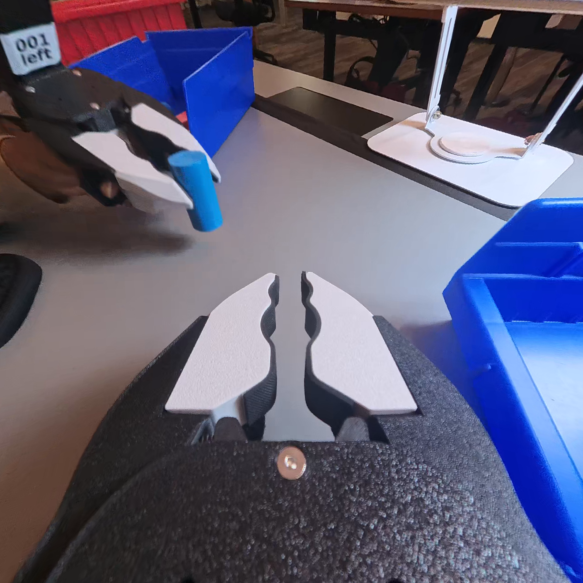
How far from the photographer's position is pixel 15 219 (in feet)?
1.04

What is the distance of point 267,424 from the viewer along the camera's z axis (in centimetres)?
16.6

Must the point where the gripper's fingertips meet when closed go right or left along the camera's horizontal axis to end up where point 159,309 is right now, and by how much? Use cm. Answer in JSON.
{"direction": "left", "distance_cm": 12.0}

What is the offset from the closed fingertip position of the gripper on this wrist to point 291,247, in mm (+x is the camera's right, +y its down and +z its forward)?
(1, -39, 115)

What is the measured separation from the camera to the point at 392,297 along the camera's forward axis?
217 millimetres

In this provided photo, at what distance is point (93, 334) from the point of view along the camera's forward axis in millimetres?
214

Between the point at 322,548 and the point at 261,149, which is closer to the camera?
the point at 322,548

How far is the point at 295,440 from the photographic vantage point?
0.537ft

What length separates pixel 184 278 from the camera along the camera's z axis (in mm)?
244

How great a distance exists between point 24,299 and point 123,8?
2.306 ft

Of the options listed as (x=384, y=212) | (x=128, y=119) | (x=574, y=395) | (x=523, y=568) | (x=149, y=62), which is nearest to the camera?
(x=523, y=568)

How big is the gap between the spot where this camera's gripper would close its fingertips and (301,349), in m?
0.07

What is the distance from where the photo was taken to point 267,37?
3.89m

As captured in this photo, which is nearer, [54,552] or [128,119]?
[54,552]

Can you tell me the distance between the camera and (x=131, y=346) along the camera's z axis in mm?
204

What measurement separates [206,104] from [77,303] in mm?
293

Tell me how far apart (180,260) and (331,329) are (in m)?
0.22

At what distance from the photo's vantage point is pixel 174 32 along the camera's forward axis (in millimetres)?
451

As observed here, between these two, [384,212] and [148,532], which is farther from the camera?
[384,212]

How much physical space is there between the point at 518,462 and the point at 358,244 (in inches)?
7.69

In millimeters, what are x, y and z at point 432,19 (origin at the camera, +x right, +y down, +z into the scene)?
(673, -1295, 1165)

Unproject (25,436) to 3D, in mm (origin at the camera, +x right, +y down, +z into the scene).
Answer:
(-185, 101, 170)

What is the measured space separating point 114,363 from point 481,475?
0.23 metres

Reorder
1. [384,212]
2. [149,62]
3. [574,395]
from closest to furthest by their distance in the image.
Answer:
[574,395] → [384,212] → [149,62]

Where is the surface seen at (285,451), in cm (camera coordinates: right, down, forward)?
(-0.1, 3.4, 5.2)

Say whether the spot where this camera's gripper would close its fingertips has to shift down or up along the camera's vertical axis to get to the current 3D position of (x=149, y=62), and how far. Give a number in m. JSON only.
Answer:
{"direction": "up", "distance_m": 0.429}

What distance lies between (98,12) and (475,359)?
89.5 cm
